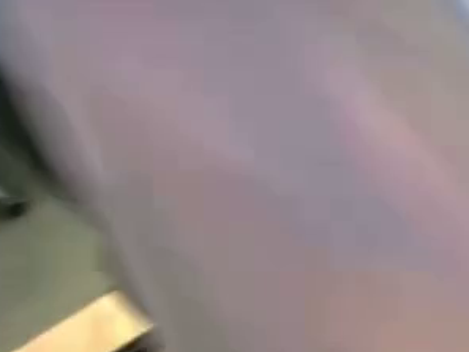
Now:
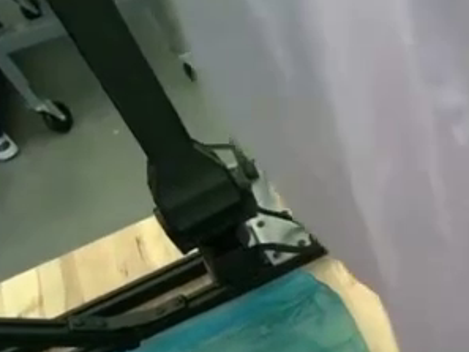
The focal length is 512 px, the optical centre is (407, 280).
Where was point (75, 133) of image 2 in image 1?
[28, 216]
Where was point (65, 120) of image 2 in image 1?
[17, 204]
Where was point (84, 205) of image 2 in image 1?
[47, 287]
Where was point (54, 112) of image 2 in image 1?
[10, 197]
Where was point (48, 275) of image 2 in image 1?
out of view
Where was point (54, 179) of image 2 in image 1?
[12, 264]
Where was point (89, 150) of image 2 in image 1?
[45, 231]
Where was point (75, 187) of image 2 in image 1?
[35, 269]
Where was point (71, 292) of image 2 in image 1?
out of view
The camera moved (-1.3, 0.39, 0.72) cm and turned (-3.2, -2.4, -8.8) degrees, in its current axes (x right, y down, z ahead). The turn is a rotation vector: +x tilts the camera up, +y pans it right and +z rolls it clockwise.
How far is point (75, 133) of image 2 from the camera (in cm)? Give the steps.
Match in image 1: (28, 216)
Lens distortion: too large to triangulate
Depth ≈ 203.5 cm
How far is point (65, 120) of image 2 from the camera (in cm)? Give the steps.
Match in image 1: (17, 204)
Lens distortion: too large to triangulate
Depth ≈ 203.4 cm
